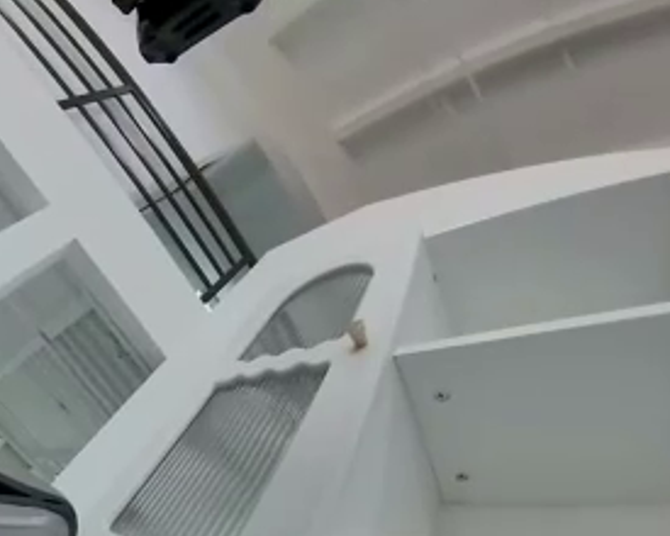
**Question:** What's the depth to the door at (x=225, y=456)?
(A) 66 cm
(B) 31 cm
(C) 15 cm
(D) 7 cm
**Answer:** B

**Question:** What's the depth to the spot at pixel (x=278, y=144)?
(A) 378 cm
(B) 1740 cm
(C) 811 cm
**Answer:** A

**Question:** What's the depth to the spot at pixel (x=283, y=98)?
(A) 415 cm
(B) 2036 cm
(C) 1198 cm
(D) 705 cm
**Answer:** A

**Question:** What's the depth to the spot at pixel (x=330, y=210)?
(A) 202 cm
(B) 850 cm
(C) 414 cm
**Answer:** C

